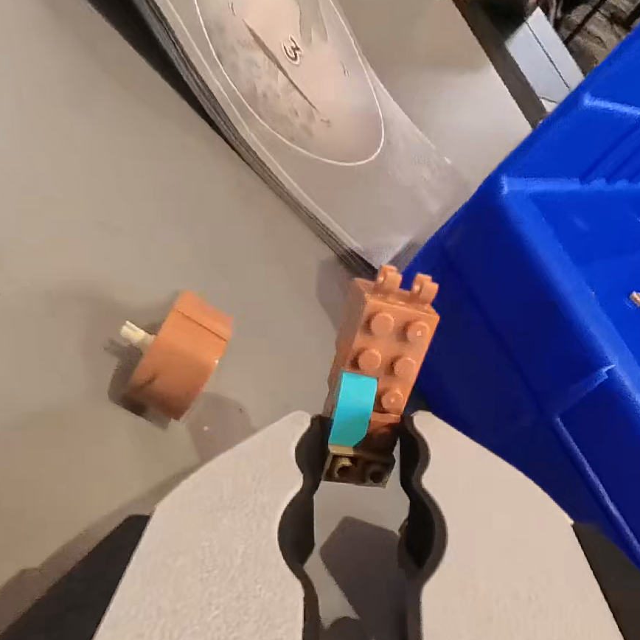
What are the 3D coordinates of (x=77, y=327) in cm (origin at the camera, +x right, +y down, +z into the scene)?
(-6.5, 0.5, 17.1)

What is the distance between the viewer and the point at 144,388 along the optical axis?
0.506 feet

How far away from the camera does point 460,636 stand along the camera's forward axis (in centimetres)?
6.7

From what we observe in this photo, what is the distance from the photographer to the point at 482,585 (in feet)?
0.246

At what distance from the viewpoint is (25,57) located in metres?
0.224

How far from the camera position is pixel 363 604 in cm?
16.0

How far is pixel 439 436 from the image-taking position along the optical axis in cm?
11.3

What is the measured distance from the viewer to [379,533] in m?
0.179

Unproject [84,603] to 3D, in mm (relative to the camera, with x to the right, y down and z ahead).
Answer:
(-31, 38, 74)

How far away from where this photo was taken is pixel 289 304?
8.69 inches

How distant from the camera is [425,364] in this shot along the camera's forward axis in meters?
0.220
